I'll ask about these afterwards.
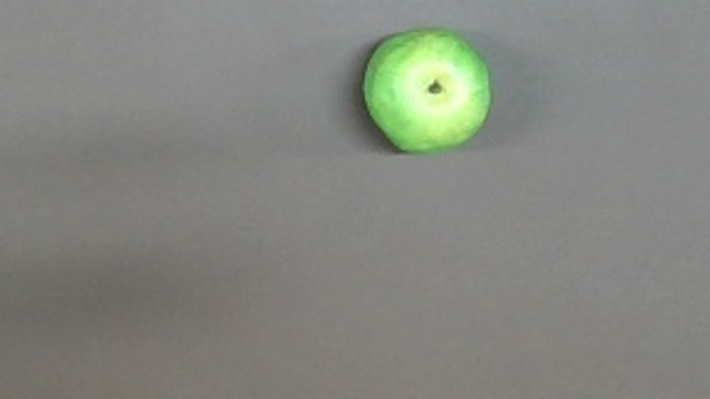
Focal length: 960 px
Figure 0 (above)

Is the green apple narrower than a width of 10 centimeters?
yes
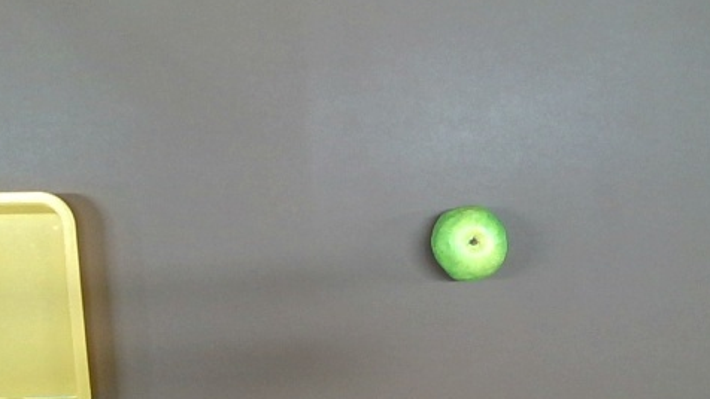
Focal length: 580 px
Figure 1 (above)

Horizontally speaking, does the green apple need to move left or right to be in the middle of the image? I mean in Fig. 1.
left
